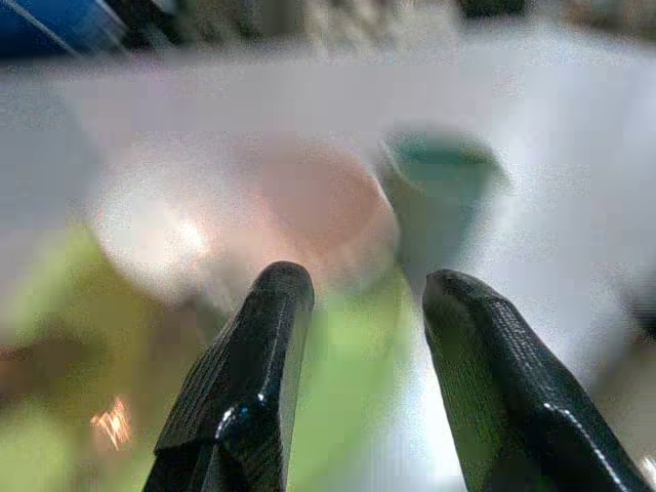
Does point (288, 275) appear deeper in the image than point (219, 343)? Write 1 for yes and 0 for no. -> 1
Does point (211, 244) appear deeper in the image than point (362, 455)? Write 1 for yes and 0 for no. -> 1
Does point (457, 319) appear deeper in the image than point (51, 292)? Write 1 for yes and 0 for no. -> 0
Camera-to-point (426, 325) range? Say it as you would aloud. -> one hundred millimetres
